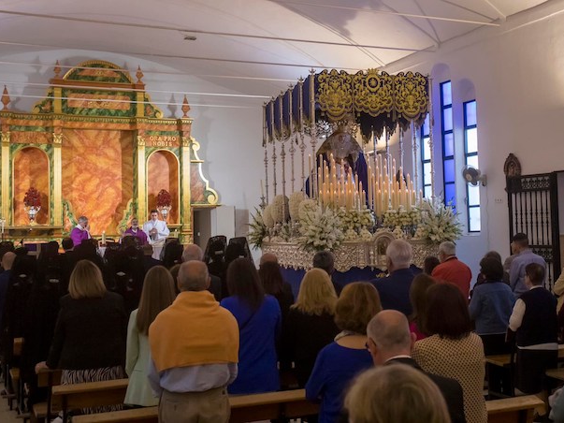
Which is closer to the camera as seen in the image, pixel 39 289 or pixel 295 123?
pixel 39 289

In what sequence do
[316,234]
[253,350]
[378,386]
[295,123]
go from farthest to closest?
[295,123]
[316,234]
[253,350]
[378,386]

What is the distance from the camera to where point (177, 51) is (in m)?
18.9

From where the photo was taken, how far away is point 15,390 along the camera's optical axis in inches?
294

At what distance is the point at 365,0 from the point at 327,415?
39.7 ft

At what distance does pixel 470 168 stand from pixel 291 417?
10.0 m

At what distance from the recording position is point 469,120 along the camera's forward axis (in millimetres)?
14732

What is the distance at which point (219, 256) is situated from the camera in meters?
8.48

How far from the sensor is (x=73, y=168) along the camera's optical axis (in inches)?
763

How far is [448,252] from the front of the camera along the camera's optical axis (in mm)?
7568

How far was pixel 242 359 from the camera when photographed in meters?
4.88

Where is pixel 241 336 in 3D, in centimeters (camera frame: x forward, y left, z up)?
(482, 28, -86)

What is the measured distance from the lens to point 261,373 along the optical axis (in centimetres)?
490

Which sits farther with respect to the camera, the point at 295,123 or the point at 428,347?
the point at 295,123

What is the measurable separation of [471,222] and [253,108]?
28.0 feet

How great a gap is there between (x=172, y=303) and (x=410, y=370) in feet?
8.96

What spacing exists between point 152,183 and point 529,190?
10872 millimetres

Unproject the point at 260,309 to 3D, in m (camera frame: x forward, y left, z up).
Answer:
(4.82, 0.15, -0.67)

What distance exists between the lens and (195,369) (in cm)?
401

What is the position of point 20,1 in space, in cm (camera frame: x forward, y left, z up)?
(1463, 547, 439)

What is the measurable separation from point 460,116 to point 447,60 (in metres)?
1.31

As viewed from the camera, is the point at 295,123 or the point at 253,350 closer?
the point at 253,350

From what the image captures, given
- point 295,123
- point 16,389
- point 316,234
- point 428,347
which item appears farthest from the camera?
point 295,123
